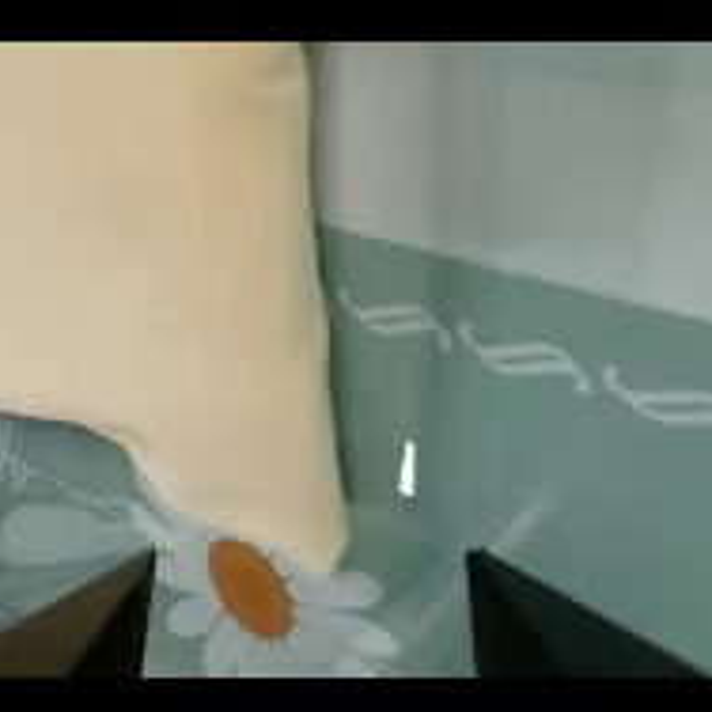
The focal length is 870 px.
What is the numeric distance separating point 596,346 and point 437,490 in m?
0.063

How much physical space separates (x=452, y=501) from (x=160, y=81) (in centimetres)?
13.7

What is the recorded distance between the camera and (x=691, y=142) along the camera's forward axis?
16.5 centimetres

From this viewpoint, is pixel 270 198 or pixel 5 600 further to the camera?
pixel 5 600

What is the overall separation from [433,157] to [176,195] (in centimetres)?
8.5

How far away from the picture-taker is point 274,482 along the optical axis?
0.861ft

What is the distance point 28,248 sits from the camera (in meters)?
0.300

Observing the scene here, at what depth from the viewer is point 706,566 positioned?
7.47 inches

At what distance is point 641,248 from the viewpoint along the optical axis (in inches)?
6.96

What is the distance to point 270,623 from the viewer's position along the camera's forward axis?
29.8 cm

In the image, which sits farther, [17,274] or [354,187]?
[17,274]

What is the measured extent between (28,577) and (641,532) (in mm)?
310

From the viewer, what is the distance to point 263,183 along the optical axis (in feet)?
0.742

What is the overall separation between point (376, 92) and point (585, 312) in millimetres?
68

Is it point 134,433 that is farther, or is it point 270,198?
point 134,433

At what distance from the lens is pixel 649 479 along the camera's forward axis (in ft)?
0.628

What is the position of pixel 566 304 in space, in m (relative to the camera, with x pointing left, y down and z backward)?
(-0.045, -0.011, -0.191)

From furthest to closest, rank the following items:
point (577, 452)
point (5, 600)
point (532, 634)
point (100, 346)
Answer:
1. point (5, 600)
2. point (100, 346)
3. point (577, 452)
4. point (532, 634)

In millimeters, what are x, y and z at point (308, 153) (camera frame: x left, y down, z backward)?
(12, -51, -223)

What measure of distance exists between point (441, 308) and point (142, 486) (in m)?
0.157

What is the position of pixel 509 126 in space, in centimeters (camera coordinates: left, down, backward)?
(-3.2, -4.7, -18.5)

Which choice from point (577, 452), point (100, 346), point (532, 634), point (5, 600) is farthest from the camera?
point (5, 600)

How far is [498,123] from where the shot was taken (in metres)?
0.187
